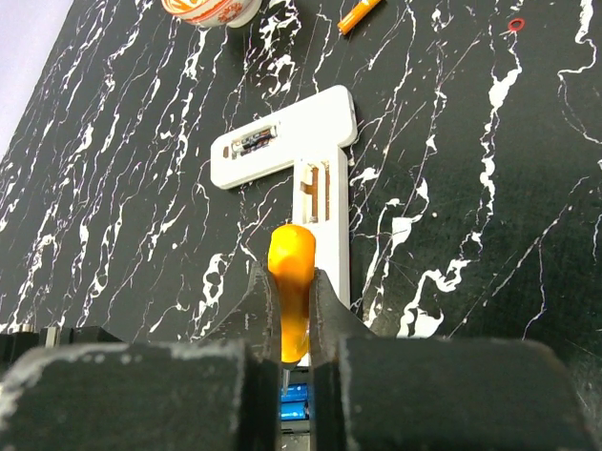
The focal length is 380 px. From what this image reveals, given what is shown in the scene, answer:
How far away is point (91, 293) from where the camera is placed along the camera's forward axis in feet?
1.286

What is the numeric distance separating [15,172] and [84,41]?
0.229 meters

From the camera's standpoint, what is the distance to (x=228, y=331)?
0.283ft

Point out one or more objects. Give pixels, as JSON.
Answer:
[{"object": "blue cells", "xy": [294, 401]}]

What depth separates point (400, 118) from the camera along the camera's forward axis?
266mm

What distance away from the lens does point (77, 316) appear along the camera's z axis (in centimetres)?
39.3

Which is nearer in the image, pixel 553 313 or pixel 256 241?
pixel 553 313

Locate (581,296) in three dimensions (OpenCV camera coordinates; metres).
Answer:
(0.142, 0.036, 0.185)

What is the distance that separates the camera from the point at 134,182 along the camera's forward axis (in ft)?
1.341

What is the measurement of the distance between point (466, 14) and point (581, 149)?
129 millimetres

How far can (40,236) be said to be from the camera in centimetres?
48.0

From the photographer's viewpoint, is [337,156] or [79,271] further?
[79,271]

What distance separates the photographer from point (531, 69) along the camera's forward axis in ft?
0.751

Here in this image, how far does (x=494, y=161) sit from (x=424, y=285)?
87mm

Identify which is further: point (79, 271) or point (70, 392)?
point (79, 271)

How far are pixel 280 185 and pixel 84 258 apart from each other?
26.0 centimetres

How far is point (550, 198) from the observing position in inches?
8.03

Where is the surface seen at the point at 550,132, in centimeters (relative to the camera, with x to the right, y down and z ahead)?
(14.5, -5.4, 21.3)
